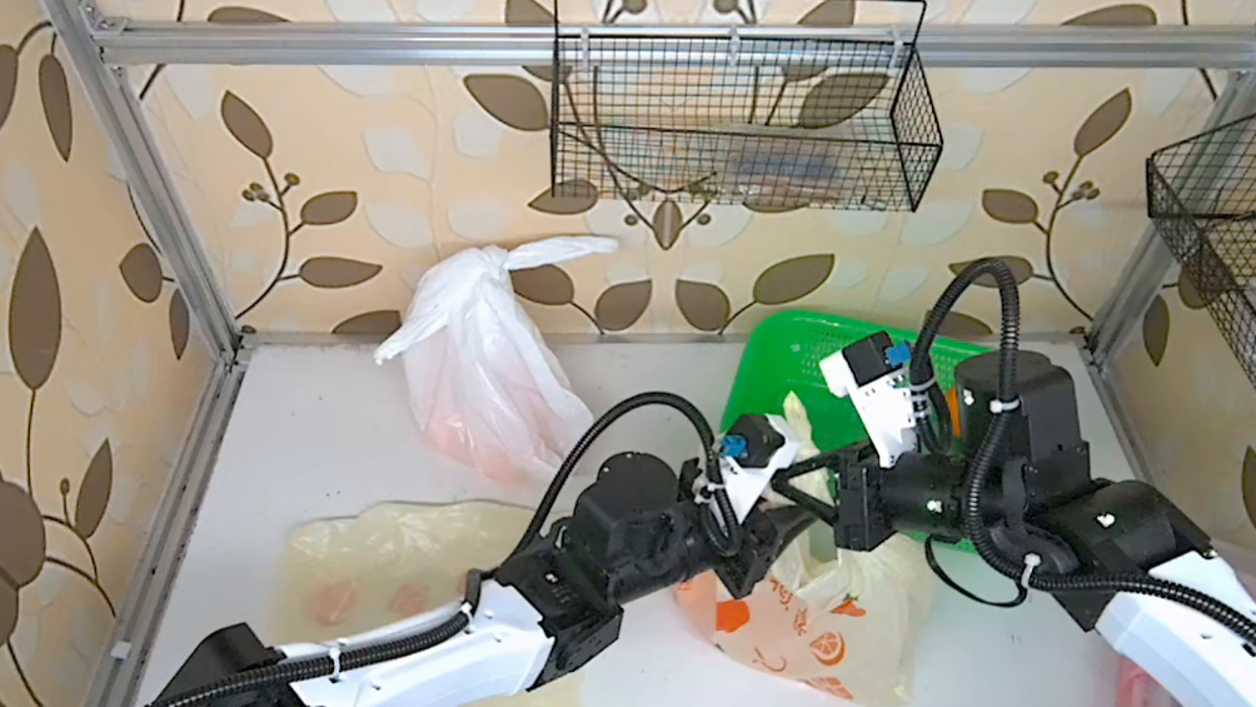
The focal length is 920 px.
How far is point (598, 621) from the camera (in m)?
0.630
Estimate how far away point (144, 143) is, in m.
1.026
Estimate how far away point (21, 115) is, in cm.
86.0
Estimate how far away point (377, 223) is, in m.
1.129
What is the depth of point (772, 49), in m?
0.922
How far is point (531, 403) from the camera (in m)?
1.025
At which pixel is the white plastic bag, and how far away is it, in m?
(494, 397), 1.002 m
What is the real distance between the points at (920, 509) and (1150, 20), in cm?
64.5
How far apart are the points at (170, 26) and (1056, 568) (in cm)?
94.9
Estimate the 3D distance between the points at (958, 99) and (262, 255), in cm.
84.0
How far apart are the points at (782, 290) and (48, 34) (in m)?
0.862
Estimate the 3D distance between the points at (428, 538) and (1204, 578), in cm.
71.7
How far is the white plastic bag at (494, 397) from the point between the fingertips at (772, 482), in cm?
37.9
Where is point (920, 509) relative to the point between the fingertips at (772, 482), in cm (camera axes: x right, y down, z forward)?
8.3, 1.3, -10.2
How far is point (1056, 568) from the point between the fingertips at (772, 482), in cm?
24.4
